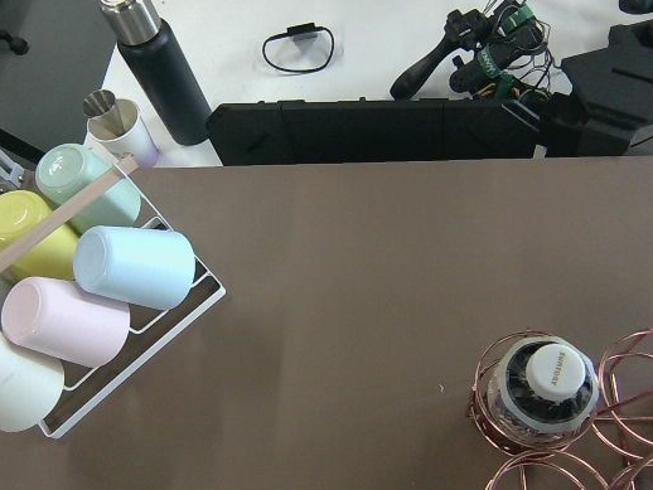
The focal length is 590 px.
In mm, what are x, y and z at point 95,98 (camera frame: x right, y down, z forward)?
(-303, -192, 773)

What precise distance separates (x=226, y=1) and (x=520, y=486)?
2.846ft

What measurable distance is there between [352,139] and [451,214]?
157 millimetres

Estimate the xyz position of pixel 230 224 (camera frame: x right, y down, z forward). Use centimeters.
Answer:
(-11.0, -2.3, 67.0)

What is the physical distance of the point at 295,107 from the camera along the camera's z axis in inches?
26.60

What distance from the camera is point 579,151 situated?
0.661m

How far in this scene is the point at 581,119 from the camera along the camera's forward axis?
2.137ft

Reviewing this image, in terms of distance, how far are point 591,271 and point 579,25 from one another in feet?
1.484

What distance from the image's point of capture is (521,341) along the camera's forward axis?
0.372 metres

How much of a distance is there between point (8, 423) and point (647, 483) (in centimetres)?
53.9

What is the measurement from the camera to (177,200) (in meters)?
0.699

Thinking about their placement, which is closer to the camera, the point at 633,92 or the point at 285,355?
the point at 285,355

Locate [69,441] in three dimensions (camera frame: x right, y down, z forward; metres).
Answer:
(-0.255, 0.195, 0.577)

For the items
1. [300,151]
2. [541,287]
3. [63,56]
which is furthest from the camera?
[63,56]

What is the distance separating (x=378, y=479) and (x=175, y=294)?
24.6 centimetres

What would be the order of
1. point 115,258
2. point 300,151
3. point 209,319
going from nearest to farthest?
1. point 115,258
2. point 209,319
3. point 300,151

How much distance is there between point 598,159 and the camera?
0.636m

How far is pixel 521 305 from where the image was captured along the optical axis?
573mm

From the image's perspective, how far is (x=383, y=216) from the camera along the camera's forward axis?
25.36 inches

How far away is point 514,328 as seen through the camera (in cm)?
56.4

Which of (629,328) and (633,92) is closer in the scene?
(629,328)

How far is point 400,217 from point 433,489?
27.8 centimetres

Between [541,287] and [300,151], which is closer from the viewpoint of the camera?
[541,287]
